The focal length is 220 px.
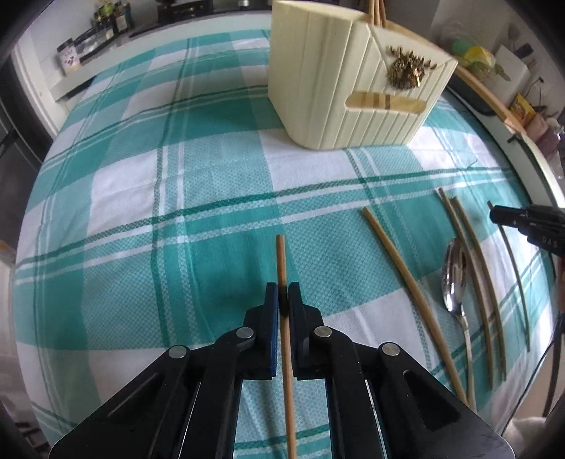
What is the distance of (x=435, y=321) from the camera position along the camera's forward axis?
0.420 feet

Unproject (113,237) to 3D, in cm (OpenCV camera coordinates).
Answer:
(-13.8, 0.3, 14.1)

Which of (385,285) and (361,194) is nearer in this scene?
(385,285)

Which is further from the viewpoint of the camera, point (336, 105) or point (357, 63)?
point (336, 105)

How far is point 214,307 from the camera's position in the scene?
130mm

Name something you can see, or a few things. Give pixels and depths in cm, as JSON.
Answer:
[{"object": "spoon", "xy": [455, 278], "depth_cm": 13.1}, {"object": "tan chopstick", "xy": [283, 261], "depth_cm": 13.7}, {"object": "cloth", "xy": [176, 184], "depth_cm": 16.5}, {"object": "gold ornament", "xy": [406, 68], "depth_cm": 11.0}, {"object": "chopsticks", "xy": [409, 278], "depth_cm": 14.1}, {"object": "cream utensil holder", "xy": [339, 88], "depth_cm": 12.8}]

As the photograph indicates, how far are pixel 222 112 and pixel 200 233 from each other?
14.6 cm

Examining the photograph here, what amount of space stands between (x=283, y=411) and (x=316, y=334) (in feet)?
0.280

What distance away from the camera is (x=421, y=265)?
0.151m

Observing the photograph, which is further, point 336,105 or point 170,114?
point 170,114

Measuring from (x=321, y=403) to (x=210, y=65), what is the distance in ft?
1.433

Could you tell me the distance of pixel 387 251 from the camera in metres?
0.153

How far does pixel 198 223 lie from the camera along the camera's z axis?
0.152 meters

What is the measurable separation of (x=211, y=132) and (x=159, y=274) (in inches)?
5.58

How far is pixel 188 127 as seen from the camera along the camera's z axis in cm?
19.5

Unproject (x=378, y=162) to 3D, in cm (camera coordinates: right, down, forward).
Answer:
(9.7, -7.1, 19.3)

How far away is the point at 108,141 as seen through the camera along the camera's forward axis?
186mm

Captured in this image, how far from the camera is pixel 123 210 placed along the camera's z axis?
0.152m
